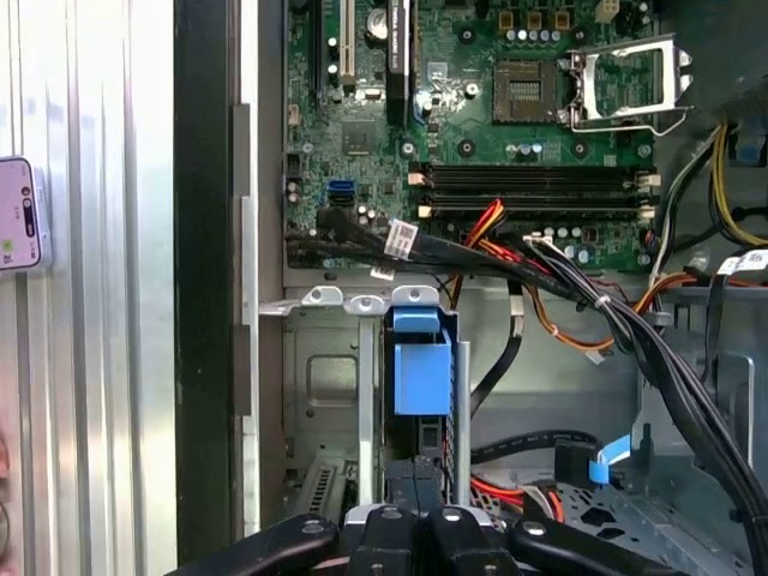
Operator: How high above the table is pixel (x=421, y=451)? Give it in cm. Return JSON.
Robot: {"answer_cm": 15.2}
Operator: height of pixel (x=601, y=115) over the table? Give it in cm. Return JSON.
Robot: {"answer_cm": 1.9}
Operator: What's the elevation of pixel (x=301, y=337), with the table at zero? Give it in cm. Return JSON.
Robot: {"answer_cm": 0.0}
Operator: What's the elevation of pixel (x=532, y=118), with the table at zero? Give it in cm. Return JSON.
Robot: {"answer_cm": 1.7}
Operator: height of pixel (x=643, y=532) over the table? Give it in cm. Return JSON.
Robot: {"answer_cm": 7.0}
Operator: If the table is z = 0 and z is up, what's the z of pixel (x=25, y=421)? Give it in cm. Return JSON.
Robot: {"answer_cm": 0.0}
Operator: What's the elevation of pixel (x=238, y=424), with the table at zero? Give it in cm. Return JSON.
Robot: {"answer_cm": 16.9}
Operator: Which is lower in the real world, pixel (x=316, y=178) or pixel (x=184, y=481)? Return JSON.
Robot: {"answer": "pixel (x=316, y=178)"}
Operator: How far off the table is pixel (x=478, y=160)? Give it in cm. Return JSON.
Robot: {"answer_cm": 1.6}
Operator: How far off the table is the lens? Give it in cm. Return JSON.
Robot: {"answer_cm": 33.2}
